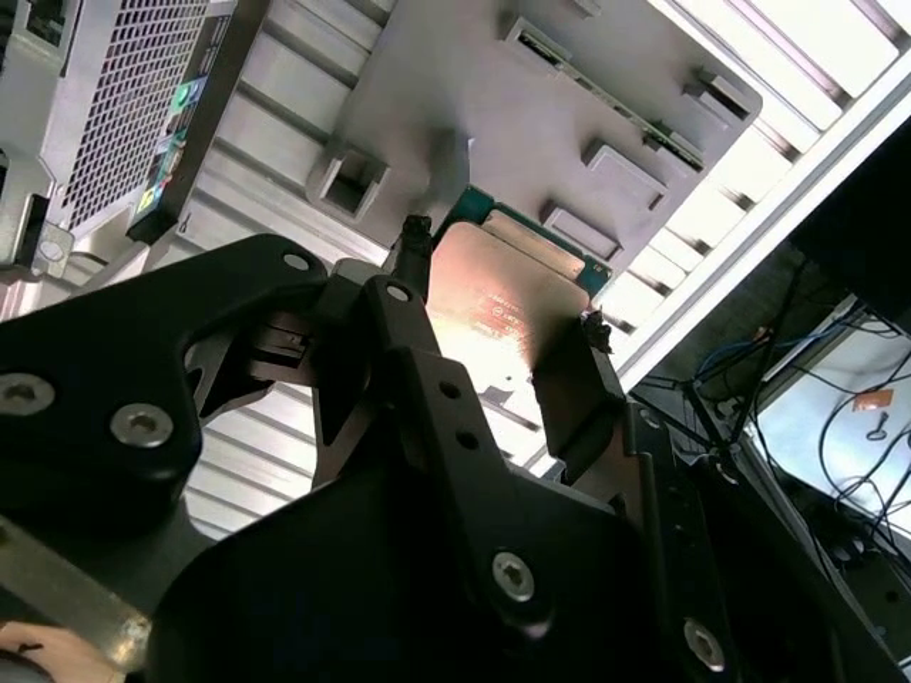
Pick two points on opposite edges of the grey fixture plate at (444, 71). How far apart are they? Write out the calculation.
Physical size ≈ 24.1 cm
Edge pixels: (346, 104), (728, 146)
Size in the image = sqrt((728 - 346)^2 + (146 - 104)^2) = 384 px
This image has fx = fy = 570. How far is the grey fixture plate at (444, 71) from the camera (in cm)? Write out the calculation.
Depth = focal length * physical size / size in the image = 570 * 24.1 / 384 = 35.8 cm
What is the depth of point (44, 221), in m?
0.227
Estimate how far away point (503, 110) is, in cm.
34.5
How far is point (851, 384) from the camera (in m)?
1.341
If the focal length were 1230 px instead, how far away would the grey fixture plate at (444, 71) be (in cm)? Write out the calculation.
Depth = focal length * physical size / size in the image = 1230 * 24.1 / 384 = 77.2 cm
